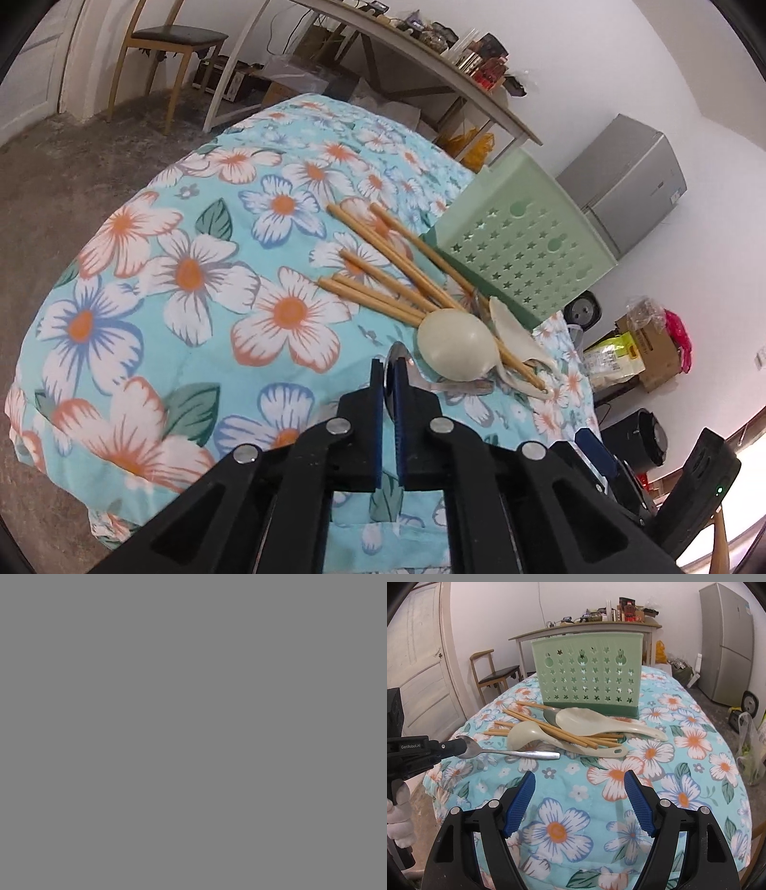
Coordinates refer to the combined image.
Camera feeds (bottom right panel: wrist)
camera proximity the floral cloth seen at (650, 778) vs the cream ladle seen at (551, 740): the floral cloth
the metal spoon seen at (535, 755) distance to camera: 0.179 m
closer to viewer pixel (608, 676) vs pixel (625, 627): pixel (608, 676)
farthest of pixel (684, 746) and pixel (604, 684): pixel (604, 684)
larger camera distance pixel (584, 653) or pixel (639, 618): pixel (639, 618)
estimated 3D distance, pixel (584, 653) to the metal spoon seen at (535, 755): 0.160 m
